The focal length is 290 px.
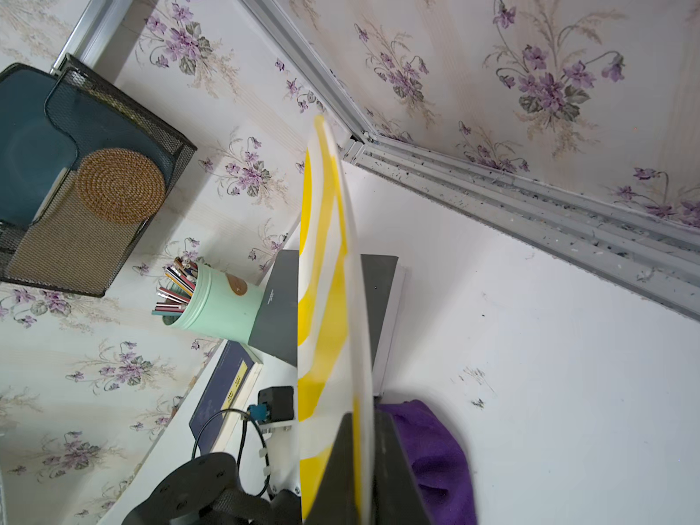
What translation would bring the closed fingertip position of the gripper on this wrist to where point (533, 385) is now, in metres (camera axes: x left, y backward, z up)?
(-0.180, -0.194, -0.065)

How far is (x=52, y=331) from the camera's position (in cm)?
53.9

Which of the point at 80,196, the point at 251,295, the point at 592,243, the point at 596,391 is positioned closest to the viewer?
the point at 596,391

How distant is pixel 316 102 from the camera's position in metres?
0.618

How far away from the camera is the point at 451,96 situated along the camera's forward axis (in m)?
0.393

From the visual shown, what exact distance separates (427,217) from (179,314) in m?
0.440

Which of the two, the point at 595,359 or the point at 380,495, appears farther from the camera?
the point at 595,359

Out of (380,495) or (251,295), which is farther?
(251,295)

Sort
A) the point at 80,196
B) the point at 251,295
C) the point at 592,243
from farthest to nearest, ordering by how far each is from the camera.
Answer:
the point at 251,295
the point at 80,196
the point at 592,243

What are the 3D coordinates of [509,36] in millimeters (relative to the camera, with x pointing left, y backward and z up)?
(-149, -268, 196)

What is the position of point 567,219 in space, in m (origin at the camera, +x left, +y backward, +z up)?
(-0.269, -0.354, 0.050)

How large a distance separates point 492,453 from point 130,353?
0.679 metres

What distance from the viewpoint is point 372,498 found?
66 mm

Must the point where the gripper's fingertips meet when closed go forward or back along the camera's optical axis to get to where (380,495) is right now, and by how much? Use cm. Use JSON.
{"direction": "back", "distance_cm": 3.1}

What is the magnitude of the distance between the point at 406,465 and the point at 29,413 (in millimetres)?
814

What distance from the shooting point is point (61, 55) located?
1.336 feet

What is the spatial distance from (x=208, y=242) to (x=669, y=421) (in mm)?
690

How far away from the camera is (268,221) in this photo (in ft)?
2.189

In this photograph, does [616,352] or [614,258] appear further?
[614,258]

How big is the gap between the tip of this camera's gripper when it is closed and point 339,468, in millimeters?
26

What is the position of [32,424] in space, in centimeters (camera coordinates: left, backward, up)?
(59.7, -58.0, -28.3)

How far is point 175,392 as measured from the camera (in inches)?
27.88

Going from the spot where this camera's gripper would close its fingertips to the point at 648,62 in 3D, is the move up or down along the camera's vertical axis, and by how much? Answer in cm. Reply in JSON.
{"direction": "up", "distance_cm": 19.0}

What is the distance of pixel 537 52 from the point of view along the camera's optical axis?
262 millimetres

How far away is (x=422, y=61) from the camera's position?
0.374 m

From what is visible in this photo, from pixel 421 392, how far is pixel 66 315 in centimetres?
61.8

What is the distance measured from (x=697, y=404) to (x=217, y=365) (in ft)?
2.275
